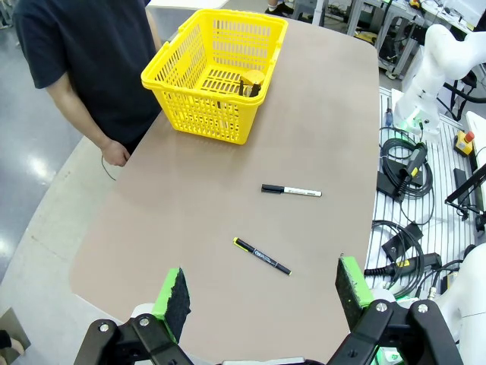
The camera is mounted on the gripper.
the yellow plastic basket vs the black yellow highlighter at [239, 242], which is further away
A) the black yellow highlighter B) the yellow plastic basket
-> B
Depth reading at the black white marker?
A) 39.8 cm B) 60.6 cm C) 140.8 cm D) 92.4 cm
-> B
